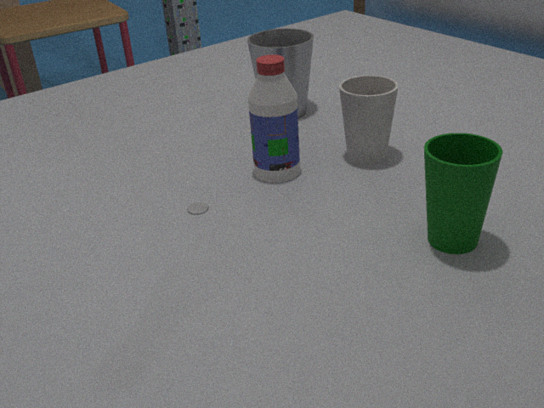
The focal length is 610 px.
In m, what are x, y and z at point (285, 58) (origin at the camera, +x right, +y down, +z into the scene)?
(0.017, -0.187, 0.787)

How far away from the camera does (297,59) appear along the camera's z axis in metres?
0.79

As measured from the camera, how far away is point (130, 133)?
84.1 centimetres

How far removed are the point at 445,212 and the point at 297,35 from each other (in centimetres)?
40.7

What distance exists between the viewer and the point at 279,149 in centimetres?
67.8

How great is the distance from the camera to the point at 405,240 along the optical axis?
587 millimetres

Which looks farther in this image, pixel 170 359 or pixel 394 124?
pixel 394 124

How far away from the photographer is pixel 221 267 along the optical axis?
22.41 inches

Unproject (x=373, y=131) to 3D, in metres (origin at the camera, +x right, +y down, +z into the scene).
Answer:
(0.115, -0.082, 0.693)

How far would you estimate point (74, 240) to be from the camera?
62.3 centimetres

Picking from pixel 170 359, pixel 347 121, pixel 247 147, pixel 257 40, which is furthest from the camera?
pixel 257 40

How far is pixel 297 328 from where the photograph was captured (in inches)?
19.42

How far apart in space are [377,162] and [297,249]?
19.2 centimetres

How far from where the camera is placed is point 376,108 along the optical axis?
0.68 m

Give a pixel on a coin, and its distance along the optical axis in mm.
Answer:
(197,208), 657 mm

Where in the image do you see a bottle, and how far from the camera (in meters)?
(274, 122), 0.661 meters

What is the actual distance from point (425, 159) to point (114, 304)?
0.983ft

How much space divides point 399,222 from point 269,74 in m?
0.20

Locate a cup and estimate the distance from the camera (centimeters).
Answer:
[367, 116], 68.2 centimeters

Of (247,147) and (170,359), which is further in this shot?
(247,147)
